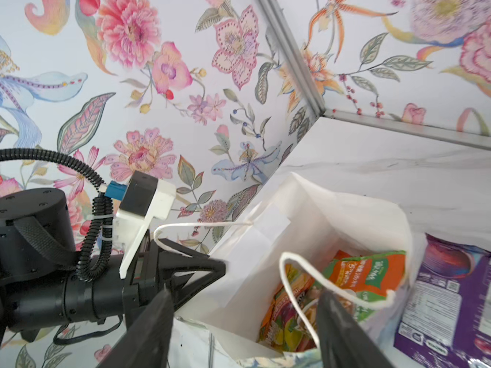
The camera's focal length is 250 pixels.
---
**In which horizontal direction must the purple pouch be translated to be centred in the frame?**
left

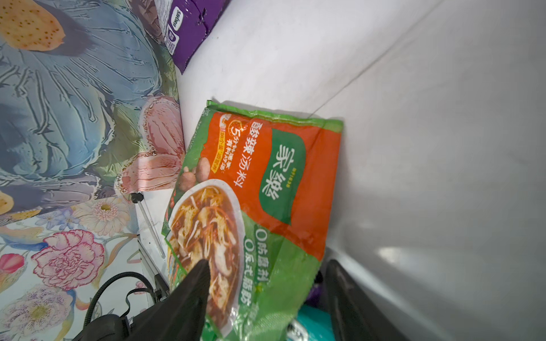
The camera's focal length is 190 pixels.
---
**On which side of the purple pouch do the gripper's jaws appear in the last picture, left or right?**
right

